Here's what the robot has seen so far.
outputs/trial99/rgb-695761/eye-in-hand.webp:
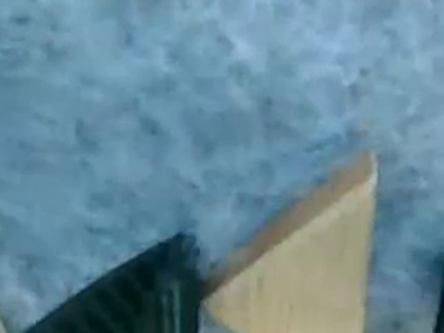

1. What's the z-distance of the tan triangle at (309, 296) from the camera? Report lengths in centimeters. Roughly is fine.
11
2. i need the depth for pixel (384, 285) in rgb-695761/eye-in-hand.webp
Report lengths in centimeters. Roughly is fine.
12
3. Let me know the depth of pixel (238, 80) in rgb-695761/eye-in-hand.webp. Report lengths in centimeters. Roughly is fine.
10
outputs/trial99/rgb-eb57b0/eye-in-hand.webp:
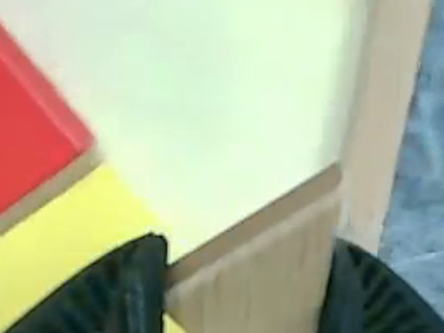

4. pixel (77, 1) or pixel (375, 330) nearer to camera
pixel (375, 330)
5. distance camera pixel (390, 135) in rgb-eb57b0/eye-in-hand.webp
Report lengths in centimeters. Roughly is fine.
15
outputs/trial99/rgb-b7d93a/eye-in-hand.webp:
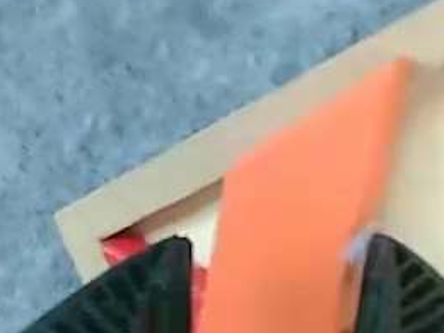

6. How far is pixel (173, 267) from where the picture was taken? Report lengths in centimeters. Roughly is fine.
12
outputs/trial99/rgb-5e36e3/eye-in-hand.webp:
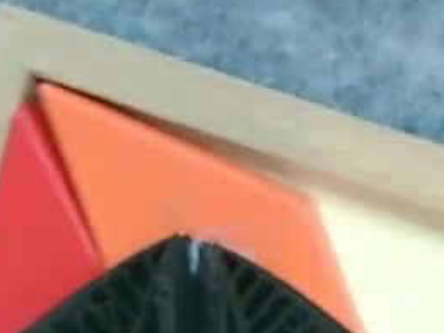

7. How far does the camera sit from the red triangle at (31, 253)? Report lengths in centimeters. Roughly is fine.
13
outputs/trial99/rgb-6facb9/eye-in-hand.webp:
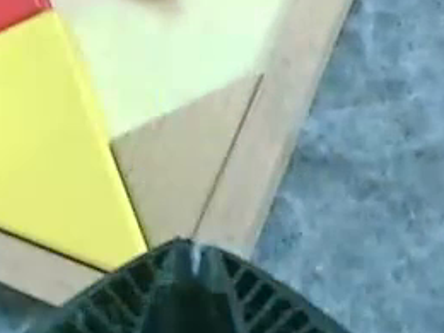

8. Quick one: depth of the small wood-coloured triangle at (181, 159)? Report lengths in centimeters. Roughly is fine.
15
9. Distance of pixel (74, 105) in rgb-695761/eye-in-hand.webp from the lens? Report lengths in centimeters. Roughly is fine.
11
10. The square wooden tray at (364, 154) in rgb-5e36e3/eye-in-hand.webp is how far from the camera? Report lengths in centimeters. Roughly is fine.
12
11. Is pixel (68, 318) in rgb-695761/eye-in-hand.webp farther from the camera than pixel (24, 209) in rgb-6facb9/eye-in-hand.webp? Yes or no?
No
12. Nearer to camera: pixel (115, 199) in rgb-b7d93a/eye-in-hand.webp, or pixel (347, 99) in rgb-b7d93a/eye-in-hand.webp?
pixel (347, 99) in rgb-b7d93a/eye-in-hand.webp
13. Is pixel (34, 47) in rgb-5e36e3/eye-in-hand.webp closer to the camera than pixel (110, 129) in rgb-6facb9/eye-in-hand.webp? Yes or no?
Yes
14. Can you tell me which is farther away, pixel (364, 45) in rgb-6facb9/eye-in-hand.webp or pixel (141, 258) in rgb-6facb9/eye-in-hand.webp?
pixel (364, 45) in rgb-6facb9/eye-in-hand.webp
